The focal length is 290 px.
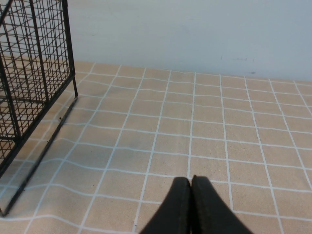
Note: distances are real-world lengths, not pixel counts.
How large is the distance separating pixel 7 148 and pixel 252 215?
12.13 inches

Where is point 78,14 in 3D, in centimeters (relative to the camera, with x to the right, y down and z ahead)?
(-14.7, -19.4, 57.8)

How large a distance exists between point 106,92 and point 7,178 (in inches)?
8.75

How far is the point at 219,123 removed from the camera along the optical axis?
1.482 feet

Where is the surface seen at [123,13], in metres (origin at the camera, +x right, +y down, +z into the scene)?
(-0.060, -0.194, 0.566)

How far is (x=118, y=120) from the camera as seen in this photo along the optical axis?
0.454 meters

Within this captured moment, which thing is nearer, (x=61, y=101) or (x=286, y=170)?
(x=286, y=170)

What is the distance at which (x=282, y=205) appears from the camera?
0.318m

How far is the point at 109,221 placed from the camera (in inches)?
11.91

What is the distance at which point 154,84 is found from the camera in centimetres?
55.5

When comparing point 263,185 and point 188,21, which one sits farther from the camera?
point 188,21

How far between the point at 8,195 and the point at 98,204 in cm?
9.8

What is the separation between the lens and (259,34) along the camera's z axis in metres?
0.555

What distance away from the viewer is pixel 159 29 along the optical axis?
0.574 meters

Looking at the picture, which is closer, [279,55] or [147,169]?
[147,169]

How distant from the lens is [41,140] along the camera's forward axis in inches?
16.18

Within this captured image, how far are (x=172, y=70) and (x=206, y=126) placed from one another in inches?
8.18

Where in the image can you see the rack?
(16,97)
